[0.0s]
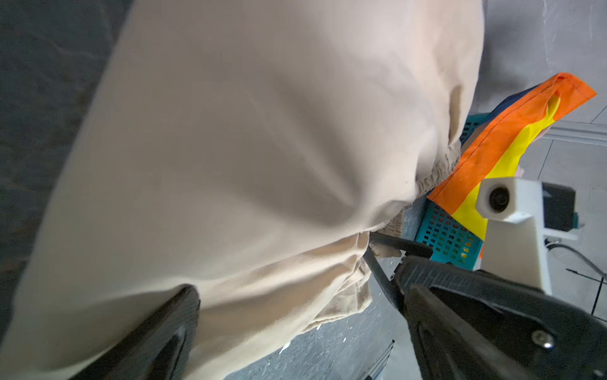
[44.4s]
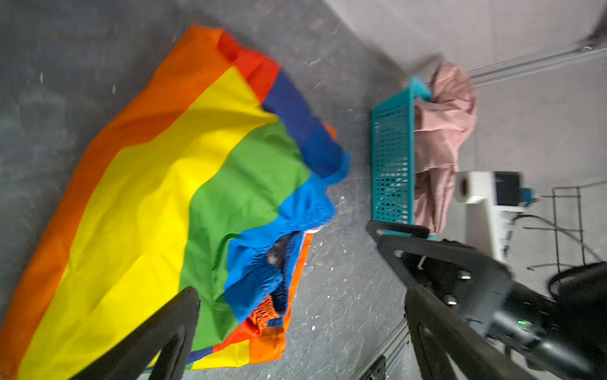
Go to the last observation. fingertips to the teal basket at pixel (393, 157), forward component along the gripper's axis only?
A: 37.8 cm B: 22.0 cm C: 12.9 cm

A

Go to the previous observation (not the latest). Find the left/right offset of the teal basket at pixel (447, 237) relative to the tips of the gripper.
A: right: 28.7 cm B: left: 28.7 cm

A

